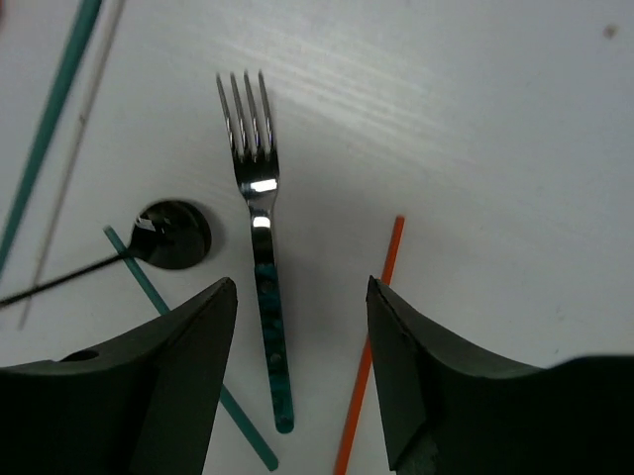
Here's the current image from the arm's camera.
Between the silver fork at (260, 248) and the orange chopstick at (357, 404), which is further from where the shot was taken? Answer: orange chopstick
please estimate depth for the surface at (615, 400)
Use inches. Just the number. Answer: 1.3
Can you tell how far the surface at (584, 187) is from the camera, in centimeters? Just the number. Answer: 21.5
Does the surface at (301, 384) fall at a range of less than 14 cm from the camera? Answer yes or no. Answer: no
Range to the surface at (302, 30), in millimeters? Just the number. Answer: 191
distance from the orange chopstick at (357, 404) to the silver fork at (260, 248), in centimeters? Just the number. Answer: 12.2
